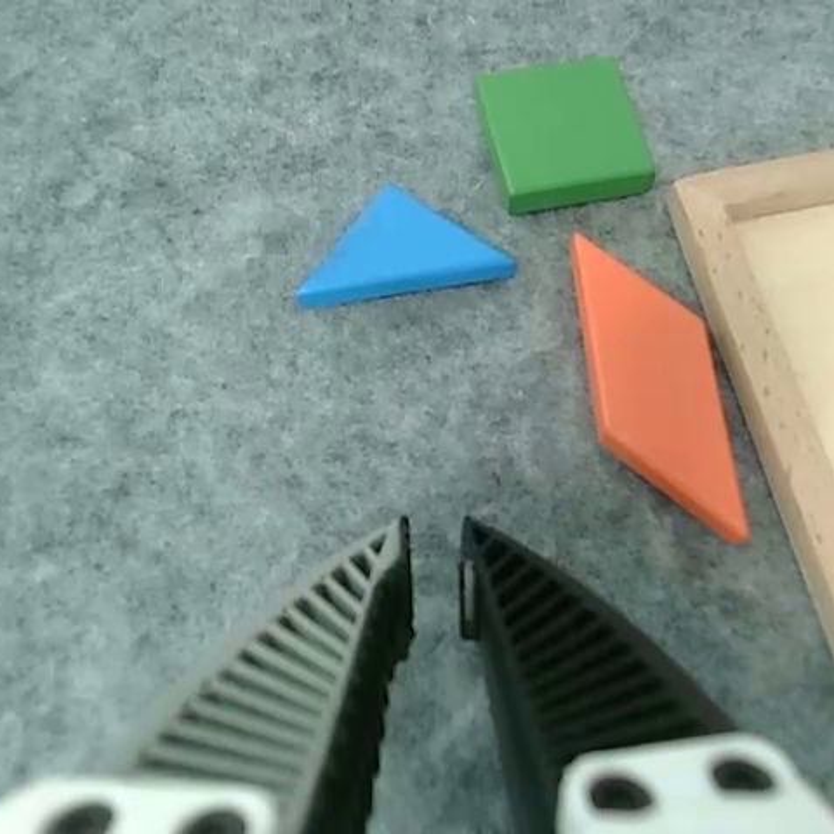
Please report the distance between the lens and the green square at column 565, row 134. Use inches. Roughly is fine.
Approximately 7 in.

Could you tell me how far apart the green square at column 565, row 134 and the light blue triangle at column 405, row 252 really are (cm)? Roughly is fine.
5 cm or so.

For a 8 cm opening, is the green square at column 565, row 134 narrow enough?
Yes

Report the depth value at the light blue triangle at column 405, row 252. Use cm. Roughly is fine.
17 cm or so.

